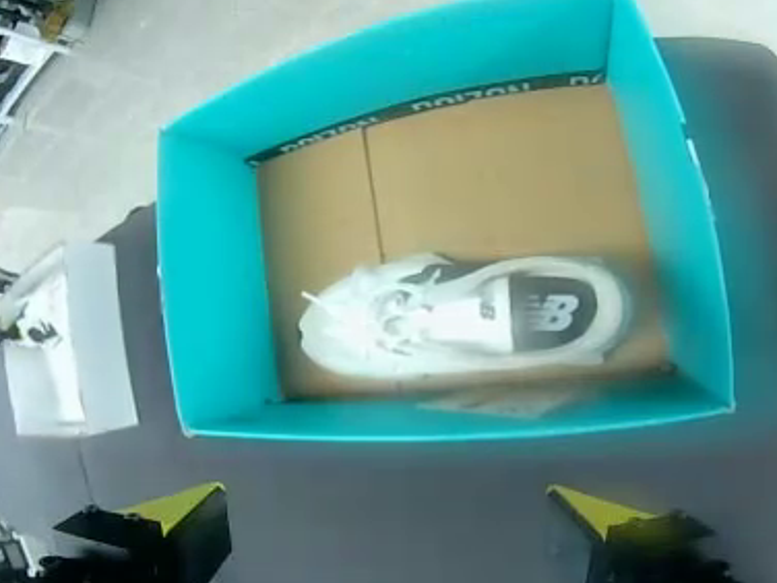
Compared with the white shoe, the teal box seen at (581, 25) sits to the right in the photo.
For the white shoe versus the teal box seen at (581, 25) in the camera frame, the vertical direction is down.
